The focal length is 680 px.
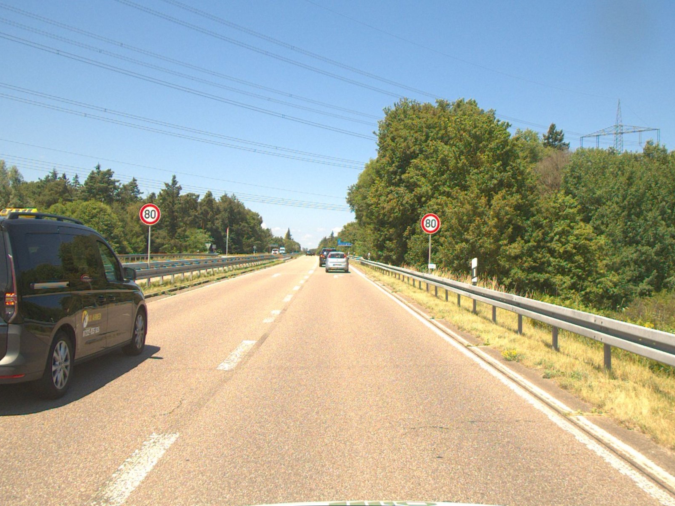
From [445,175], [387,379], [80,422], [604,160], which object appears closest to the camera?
[80,422]

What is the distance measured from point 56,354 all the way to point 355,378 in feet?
11.2

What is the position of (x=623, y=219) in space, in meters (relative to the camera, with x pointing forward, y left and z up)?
(49.83, -21.03, 2.39)

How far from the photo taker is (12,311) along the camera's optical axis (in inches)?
233

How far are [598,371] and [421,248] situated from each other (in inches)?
1382

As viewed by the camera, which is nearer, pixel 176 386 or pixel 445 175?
pixel 176 386

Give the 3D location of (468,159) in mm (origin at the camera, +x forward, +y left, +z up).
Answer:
(42959, -8311, 5666)

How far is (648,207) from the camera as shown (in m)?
63.3

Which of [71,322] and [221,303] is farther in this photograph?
[221,303]

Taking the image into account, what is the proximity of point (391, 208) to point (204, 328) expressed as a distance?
3715 centimetres

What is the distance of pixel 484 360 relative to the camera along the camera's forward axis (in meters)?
9.78

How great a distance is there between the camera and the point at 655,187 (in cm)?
5801

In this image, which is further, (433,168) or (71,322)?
(433,168)

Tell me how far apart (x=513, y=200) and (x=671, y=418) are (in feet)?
121

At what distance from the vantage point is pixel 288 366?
9042 mm

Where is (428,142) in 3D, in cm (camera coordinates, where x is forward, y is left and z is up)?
(5176, -693, 804)

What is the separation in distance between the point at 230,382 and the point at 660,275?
185ft

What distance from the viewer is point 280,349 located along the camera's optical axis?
1070cm

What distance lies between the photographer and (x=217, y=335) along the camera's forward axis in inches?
488

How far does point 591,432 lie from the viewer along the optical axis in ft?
19.5

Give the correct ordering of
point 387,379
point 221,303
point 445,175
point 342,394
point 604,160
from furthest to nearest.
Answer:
point 604,160 > point 445,175 > point 221,303 > point 387,379 > point 342,394

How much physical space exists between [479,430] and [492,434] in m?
0.21

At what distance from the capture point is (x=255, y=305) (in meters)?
19.1
